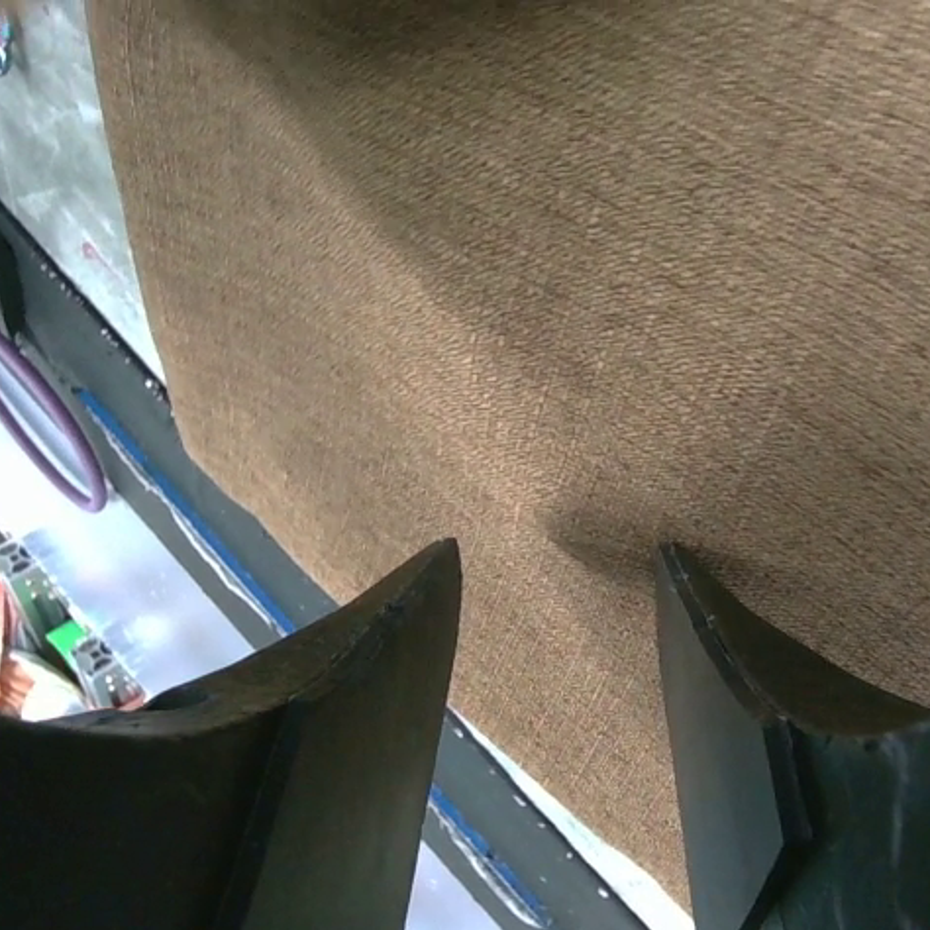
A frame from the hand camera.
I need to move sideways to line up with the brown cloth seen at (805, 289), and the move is 0.04 meters to the right.
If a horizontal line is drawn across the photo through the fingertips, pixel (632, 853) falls below it.
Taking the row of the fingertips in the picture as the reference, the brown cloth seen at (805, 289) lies above it.
